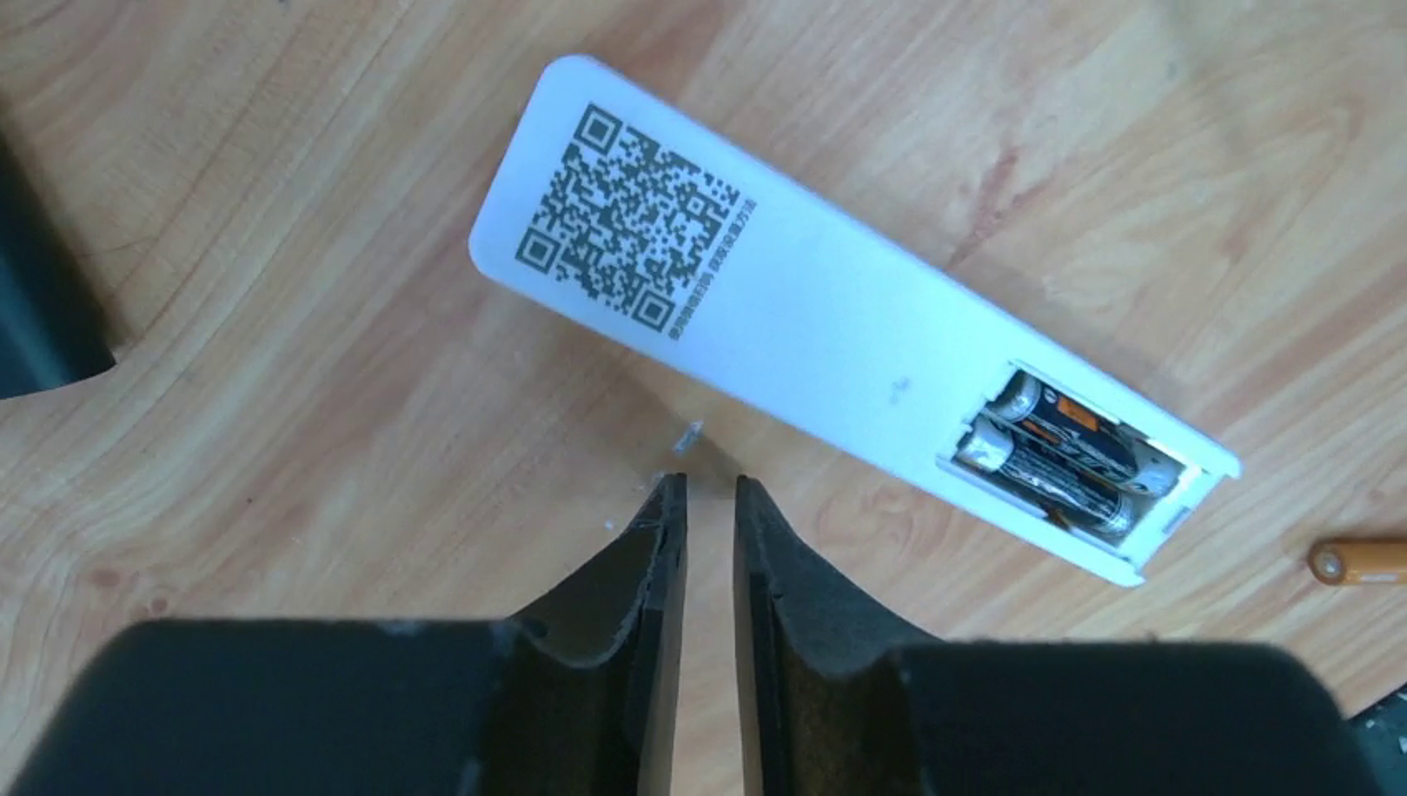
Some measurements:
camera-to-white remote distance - 117 mm.
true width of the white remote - 34 mm.
